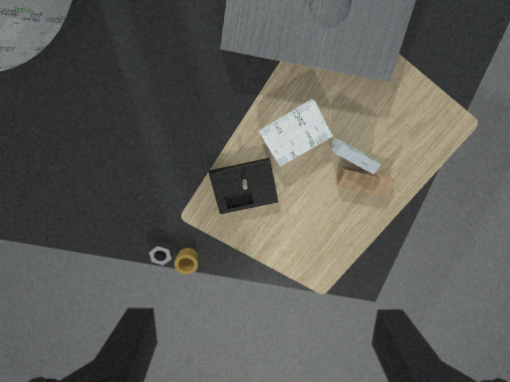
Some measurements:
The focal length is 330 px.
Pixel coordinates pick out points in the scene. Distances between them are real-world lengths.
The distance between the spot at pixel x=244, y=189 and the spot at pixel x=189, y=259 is 135 mm.
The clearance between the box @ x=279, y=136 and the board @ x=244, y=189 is 6 mm.
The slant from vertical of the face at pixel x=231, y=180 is 90 deg.
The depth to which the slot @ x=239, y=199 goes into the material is 8 mm.
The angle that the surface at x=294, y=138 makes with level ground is 0 deg.
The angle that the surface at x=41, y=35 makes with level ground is 89 deg.
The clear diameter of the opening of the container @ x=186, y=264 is 20 mm.
